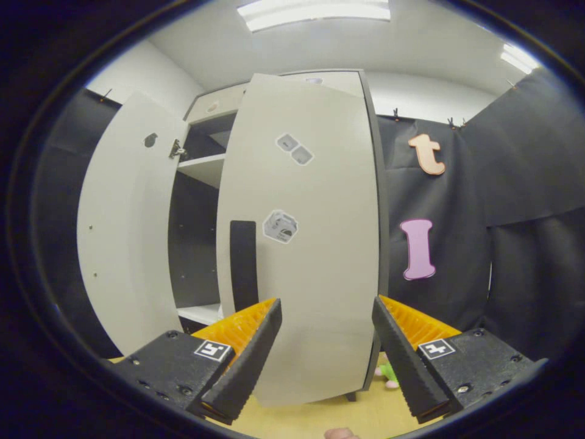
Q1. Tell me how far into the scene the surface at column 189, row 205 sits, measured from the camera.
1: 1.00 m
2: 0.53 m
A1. 2

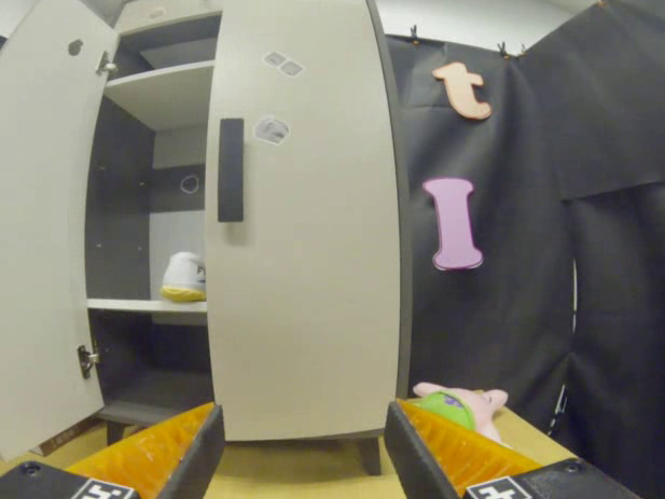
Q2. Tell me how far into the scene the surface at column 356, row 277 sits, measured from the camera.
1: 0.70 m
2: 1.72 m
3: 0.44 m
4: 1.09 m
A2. 3

